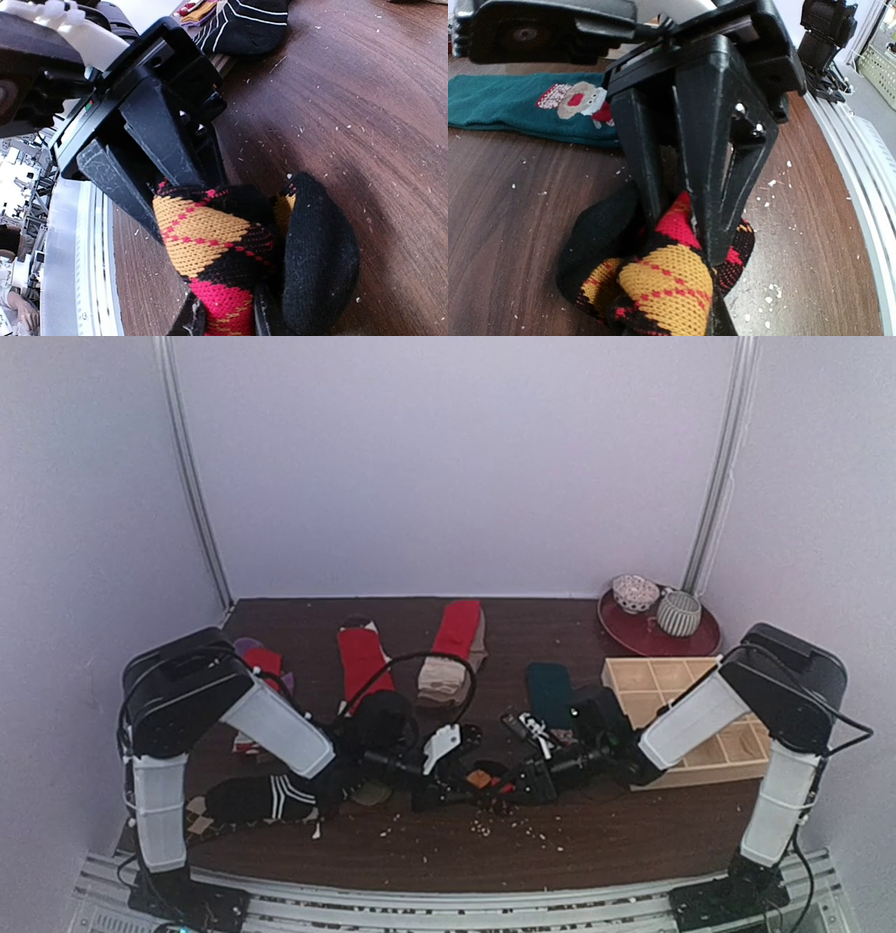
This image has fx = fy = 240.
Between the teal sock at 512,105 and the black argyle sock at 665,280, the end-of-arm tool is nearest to the black argyle sock.
